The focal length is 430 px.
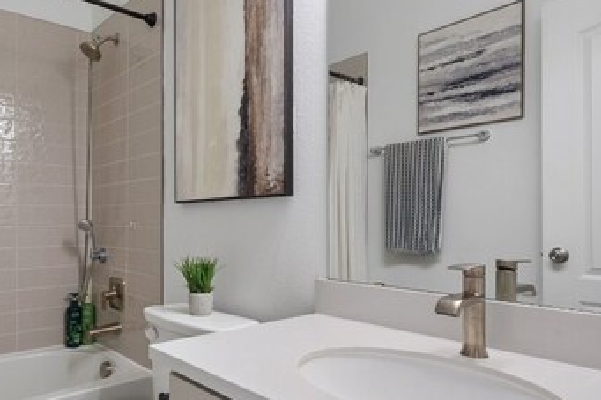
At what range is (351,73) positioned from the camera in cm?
120

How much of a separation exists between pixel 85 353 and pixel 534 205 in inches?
76.9

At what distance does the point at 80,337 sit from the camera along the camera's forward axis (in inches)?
78.3

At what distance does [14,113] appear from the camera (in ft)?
6.16

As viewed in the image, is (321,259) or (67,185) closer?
(321,259)

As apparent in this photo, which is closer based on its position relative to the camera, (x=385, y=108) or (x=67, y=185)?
(x=385, y=108)

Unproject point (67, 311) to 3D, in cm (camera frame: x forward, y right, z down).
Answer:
(198, -119, 57)

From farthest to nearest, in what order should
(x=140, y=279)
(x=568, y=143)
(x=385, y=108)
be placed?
(x=140, y=279)
(x=385, y=108)
(x=568, y=143)

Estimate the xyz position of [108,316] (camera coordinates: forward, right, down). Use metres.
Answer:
(1.99, -0.97, 0.59)

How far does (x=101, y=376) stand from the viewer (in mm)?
1899

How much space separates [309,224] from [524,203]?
492 millimetres

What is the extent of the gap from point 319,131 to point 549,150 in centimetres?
51

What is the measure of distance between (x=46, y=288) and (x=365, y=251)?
66.3 inches

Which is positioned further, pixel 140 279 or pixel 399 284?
pixel 140 279

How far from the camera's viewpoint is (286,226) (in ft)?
4.19

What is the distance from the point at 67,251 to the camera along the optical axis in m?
2.06

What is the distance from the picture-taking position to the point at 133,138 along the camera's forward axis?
6.15 ft

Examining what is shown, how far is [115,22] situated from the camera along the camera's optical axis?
201 centimetres

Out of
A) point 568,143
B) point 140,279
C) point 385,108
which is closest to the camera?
point 568,143

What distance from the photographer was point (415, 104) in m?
1.10

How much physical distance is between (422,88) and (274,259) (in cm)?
59

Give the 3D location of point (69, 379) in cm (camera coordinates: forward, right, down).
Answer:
(190, -114, 89)

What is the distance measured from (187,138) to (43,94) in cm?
103
